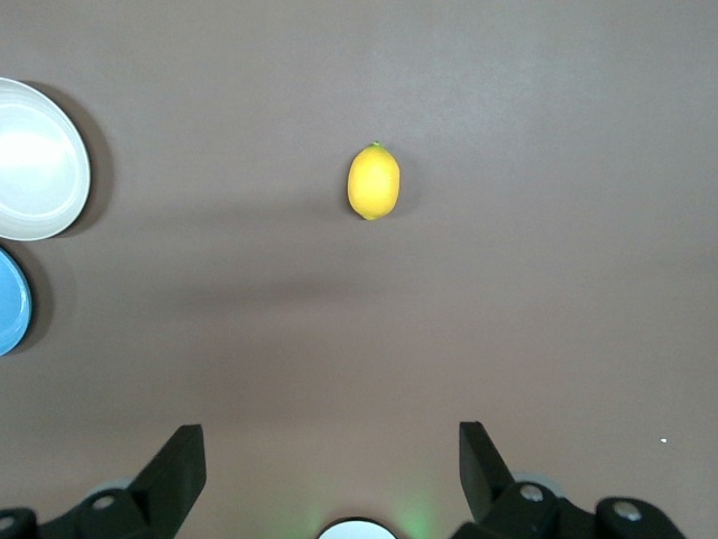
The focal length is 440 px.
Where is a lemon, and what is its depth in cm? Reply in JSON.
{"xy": [373, 188], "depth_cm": 50.8}
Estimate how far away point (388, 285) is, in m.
0.599
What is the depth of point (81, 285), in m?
0.609
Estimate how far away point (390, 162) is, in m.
0.509
